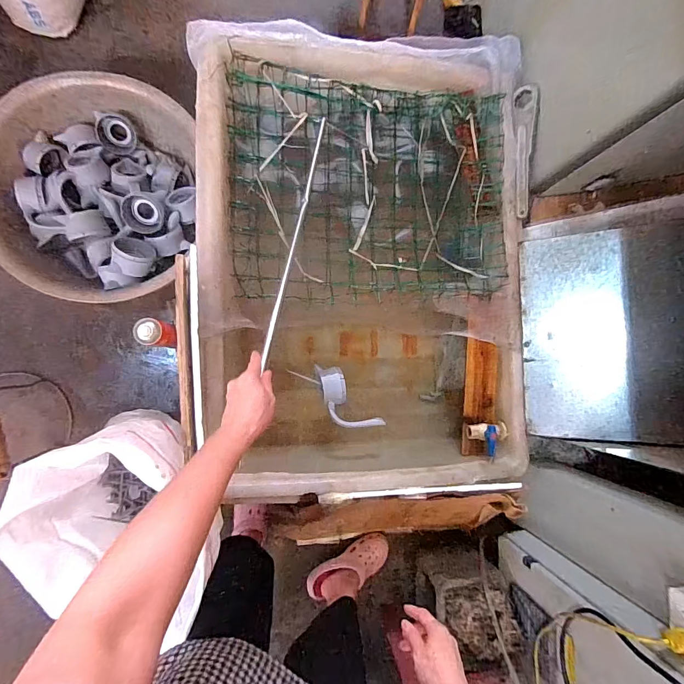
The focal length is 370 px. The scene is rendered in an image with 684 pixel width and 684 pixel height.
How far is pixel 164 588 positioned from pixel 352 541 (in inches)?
34.47

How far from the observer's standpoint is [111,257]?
884 mm

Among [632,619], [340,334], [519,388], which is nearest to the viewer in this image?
[632,619]

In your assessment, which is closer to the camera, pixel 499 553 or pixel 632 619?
pixel 632 619

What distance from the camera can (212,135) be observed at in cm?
84.5

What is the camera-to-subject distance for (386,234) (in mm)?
989

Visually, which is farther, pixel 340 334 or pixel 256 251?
pixel 340 334

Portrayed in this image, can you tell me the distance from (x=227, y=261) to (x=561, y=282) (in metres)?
0.82

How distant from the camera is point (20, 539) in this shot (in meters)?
0.65

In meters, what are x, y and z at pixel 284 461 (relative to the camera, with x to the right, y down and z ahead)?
(-0.164, 0.342, 1.074)

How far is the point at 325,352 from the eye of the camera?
108.4cm

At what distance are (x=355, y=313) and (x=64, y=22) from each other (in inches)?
43.66

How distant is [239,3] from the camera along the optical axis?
1.24 meters

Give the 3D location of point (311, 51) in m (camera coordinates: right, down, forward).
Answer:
(-0.076, -0.710, 0.915)

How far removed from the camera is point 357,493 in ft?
2.68

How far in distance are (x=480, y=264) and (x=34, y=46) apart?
1367 millimetres

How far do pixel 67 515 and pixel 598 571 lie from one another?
116.6cm

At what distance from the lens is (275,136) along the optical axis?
930 millimetres

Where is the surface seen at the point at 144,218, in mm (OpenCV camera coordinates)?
(-495, -310, 939)

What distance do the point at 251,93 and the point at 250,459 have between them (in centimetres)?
93.5

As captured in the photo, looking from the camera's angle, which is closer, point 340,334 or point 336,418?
point 336,418

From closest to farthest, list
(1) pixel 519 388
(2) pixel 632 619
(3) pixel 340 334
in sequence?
(2) pixel 632 619
(1) pixel 519 388
(3) pixel 340 334

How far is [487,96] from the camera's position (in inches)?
38.55
